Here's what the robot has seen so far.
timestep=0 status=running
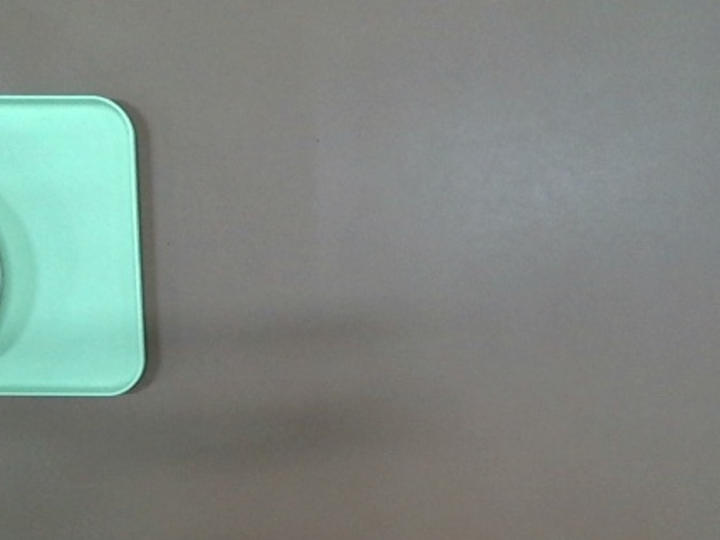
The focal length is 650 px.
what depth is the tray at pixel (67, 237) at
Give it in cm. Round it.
61
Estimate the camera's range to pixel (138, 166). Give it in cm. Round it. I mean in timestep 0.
60
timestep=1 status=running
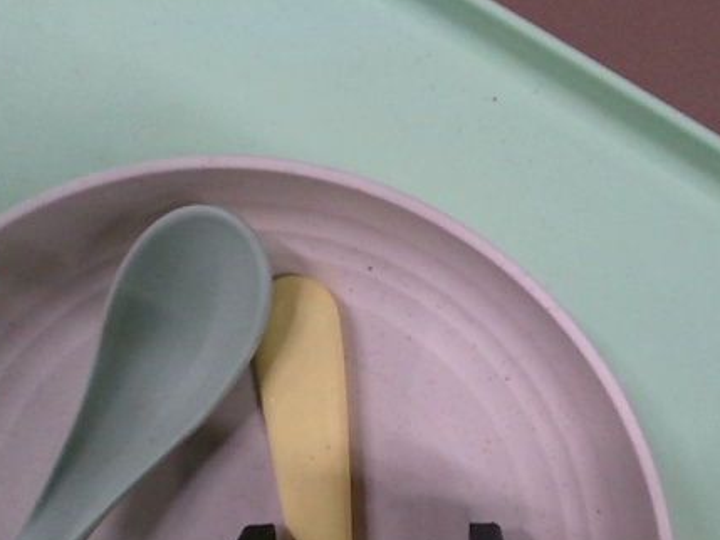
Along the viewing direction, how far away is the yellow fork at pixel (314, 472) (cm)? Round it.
16
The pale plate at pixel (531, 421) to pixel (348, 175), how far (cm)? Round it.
8
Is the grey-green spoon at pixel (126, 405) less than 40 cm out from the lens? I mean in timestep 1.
yes
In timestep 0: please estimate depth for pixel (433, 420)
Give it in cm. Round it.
59
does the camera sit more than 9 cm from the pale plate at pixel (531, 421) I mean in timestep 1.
yes
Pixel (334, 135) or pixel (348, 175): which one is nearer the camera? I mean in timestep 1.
pixel (348, 175)
